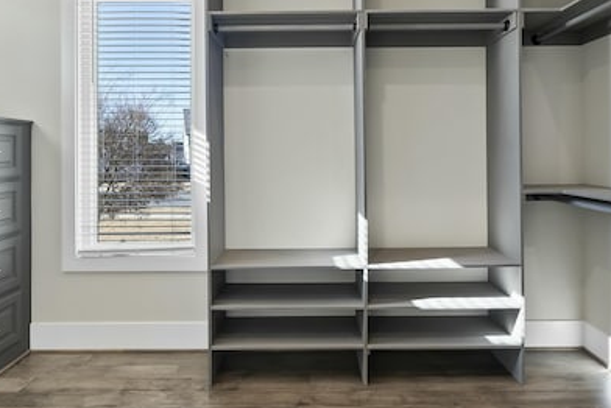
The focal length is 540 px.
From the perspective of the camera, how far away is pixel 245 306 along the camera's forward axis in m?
2.79

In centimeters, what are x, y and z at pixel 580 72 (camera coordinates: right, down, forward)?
(162, -78, 314)

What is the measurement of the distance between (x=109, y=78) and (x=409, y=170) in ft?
6.17

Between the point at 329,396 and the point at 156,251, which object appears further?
the point at 156,251

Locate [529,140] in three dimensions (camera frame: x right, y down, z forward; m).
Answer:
(1.32, -0.38, 3.19)

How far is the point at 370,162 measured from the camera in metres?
3.22

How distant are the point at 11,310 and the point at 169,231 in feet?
3.16

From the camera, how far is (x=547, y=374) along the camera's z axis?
2981 millimetres

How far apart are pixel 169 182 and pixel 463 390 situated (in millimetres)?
1977

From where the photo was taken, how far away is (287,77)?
3.14m

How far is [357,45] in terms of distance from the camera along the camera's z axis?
2775mm

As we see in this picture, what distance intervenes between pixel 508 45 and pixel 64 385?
2899 millimetres

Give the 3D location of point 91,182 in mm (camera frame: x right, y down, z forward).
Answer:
(-1294, -133, 3276)

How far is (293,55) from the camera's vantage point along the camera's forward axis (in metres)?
3.12

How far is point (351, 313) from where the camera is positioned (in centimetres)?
329

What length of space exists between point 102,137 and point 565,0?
288 cm

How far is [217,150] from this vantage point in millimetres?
2993

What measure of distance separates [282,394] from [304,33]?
190cm

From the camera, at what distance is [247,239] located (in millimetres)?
3240

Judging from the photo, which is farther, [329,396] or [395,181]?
[395,181]

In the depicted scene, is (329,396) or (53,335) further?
(53,335)
